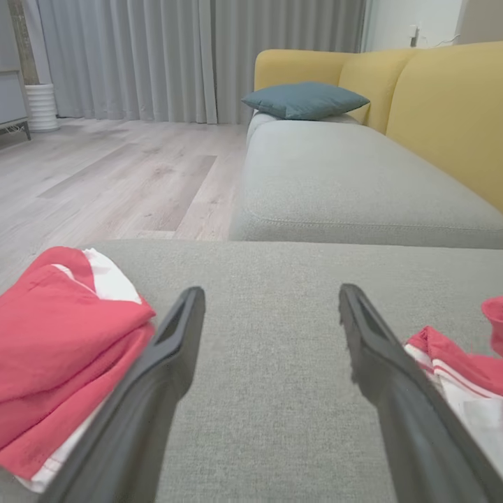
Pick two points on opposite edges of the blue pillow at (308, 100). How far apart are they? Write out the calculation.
Physical size ~ 65.8 cm
Endpoints: (242, 100), (369, 100)
Size in pixels = 369 - 242 = 127 px
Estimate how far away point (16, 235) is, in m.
1.239
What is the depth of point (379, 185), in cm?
71.8
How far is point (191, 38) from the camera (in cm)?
318.9
